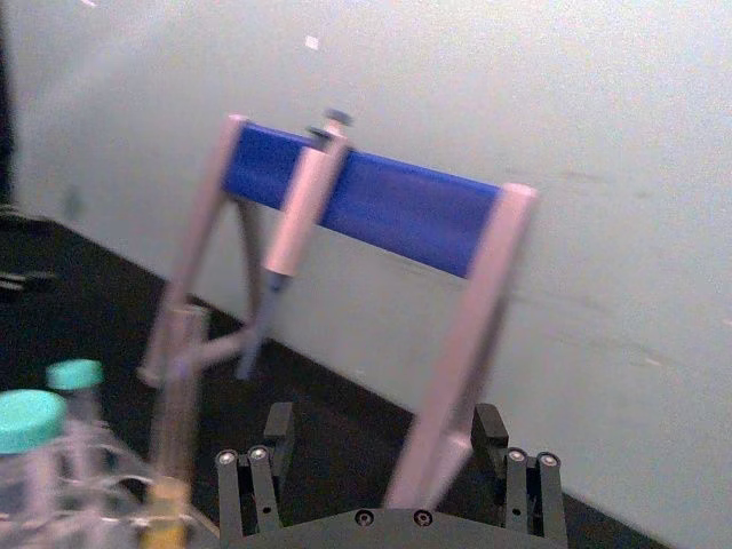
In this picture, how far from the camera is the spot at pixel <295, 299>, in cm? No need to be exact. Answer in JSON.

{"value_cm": 57}

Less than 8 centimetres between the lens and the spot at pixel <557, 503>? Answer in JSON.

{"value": false}

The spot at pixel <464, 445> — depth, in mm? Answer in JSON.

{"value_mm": 437}

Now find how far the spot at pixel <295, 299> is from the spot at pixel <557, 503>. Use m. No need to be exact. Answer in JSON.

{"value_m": 0.47}

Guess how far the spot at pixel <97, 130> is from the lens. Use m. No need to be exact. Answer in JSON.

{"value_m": 0.73}

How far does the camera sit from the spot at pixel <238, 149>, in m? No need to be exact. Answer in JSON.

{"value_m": 0.43}

